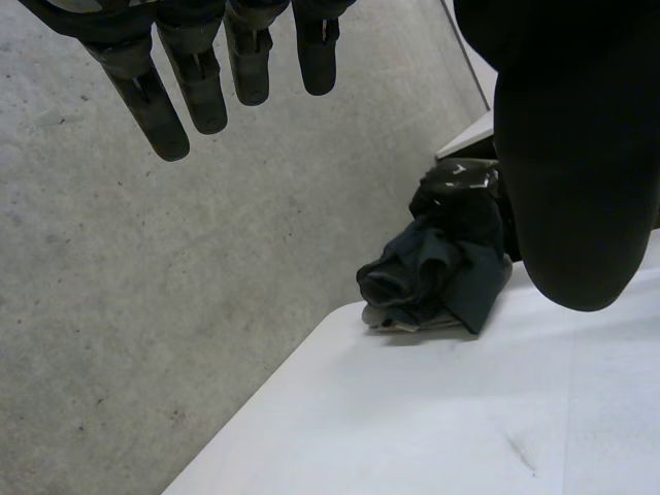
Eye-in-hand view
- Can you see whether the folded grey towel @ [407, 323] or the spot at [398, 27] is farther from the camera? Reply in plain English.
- That's the spot at [398, 27].
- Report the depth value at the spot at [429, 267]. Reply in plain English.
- 22.2in from the camera.
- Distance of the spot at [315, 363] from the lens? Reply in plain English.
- Roughly 29.3in from the viewpoint.
